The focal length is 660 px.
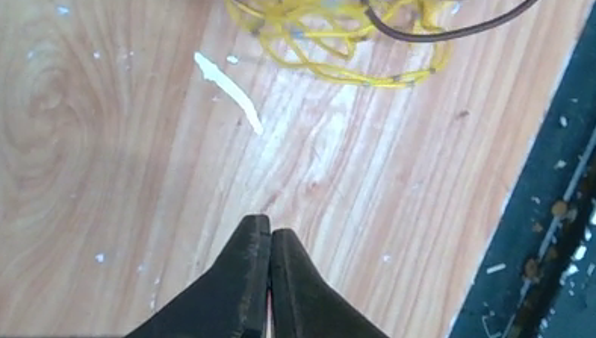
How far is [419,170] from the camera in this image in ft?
0.769

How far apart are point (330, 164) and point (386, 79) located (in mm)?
35

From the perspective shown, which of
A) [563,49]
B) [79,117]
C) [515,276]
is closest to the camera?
[79,117]

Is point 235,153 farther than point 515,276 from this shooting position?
No

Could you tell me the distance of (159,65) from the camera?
0.203 m

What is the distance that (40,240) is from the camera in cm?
21.8

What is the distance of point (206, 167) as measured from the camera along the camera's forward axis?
21.9cm

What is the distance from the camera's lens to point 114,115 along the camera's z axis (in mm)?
206

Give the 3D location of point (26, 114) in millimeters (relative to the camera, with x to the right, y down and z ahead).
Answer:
(-85, -17, 201)

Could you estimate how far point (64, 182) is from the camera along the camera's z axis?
0.694 feet

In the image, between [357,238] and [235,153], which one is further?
[357,238]

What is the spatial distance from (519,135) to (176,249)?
0.128 meters

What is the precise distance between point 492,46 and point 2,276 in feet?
0.604

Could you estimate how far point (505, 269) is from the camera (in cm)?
28.2

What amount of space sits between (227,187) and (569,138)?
138 mm

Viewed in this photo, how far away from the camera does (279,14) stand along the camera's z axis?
0.204 m

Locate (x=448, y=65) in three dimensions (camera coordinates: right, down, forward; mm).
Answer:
(50, -35, 221)

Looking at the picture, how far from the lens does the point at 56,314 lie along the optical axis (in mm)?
230

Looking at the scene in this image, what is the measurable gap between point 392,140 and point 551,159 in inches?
3.04

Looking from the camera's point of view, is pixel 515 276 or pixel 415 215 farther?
pixel 515 276

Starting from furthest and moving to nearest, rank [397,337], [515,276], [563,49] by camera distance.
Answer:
1. [515,276]
2. [397,337]
3. [563,49]

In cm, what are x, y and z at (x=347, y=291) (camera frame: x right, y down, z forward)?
(1.8, 4.6, 24.9)

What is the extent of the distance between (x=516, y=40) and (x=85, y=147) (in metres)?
0.147
